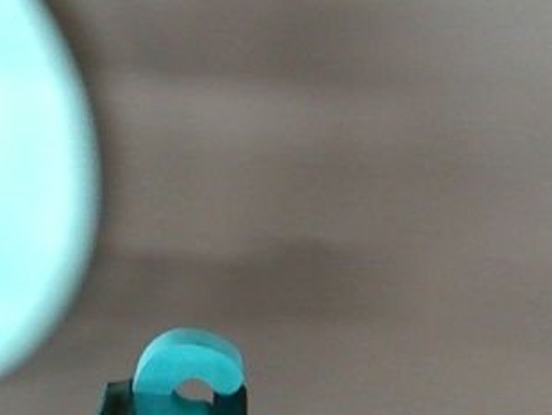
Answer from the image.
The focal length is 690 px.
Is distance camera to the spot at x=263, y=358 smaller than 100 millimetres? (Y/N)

N

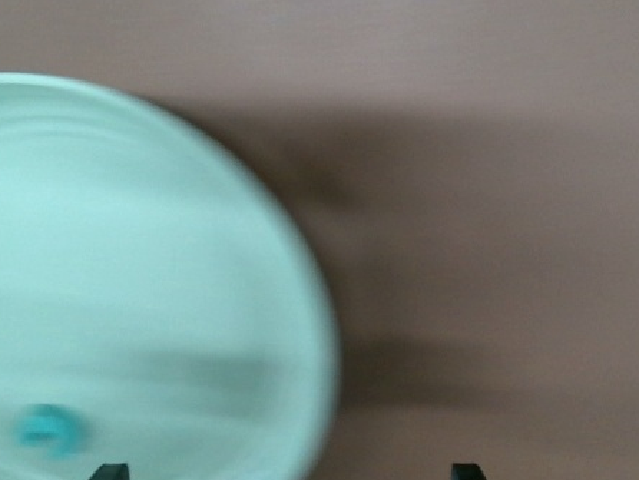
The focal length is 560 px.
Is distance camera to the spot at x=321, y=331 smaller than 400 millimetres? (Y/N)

Y

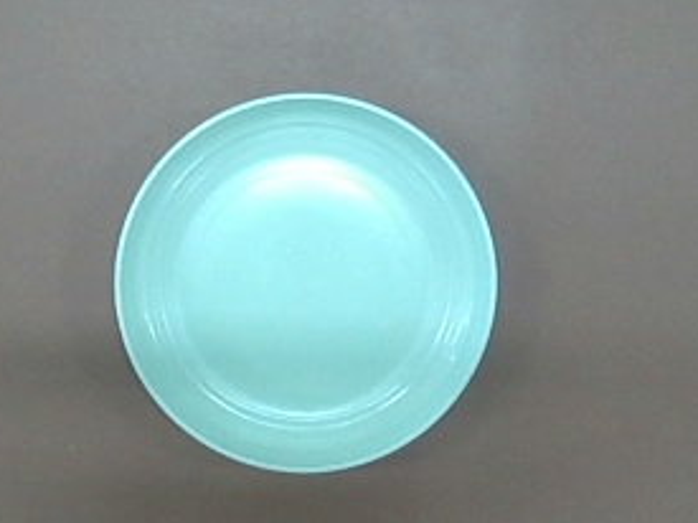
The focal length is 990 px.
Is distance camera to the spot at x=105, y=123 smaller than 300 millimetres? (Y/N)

N

